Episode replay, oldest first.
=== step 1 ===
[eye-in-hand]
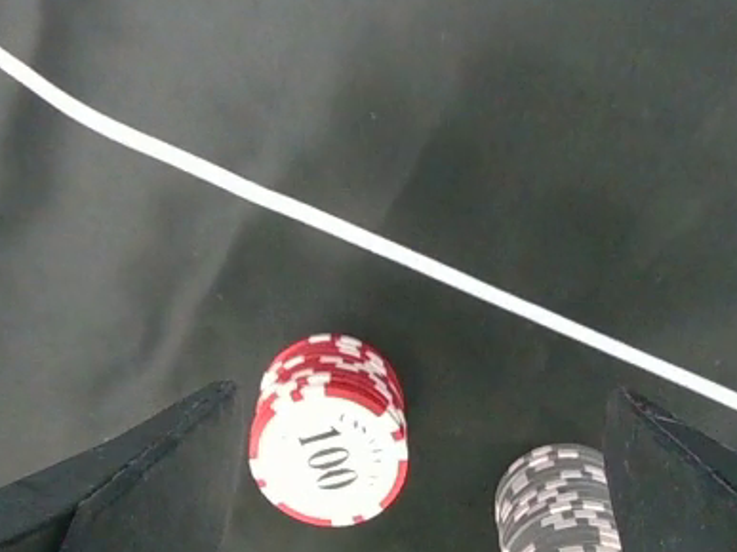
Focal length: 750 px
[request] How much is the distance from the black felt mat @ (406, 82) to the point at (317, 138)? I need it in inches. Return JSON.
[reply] {"value_in": 1.1}
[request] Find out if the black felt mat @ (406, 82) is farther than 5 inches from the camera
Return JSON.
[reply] {"value": true}
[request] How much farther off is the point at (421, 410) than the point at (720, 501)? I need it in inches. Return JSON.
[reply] {"value_in": 5.2}
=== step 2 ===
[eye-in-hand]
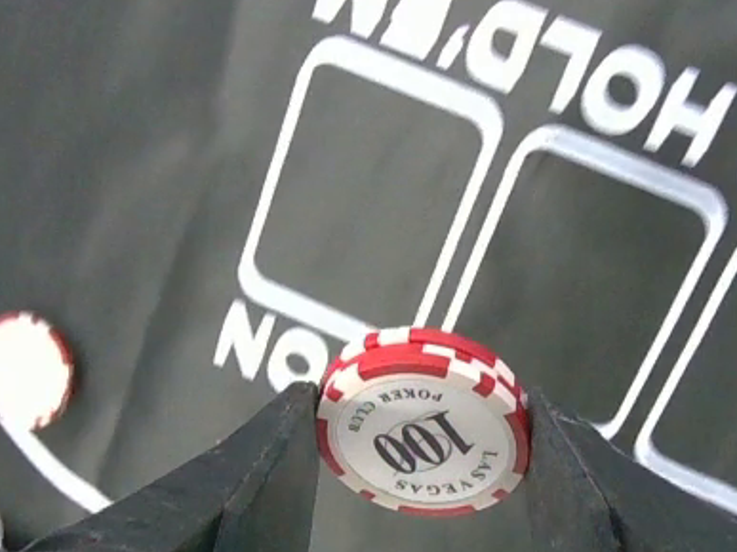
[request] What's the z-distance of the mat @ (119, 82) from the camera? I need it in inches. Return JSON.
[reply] {"value_in": 11.2}
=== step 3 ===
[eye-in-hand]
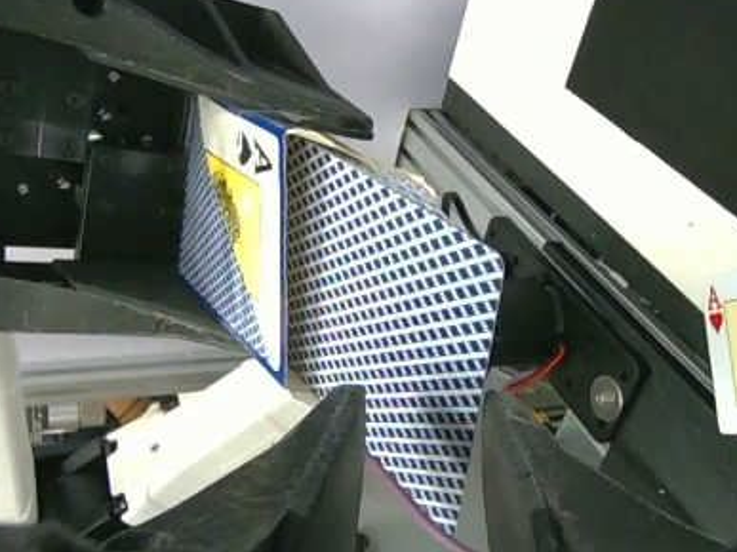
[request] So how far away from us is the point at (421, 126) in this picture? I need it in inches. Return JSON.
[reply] {"value_in": 28.7}
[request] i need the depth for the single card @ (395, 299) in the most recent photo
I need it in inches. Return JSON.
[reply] {"value_in": 6.6}
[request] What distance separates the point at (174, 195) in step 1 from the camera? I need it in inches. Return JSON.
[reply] {"value_in": 8.1}
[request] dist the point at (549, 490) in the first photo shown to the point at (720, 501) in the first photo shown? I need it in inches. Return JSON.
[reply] {"value_in": 4.6}
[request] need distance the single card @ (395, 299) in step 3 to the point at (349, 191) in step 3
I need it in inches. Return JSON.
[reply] {"value_in": 1.1}
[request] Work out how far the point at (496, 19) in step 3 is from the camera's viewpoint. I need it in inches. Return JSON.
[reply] {"value_in": 23.9}
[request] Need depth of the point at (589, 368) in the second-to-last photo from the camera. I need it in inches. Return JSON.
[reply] {"value_in": 10.1}
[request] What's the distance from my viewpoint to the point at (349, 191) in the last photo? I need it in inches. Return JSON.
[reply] {"value_in": 6.9}
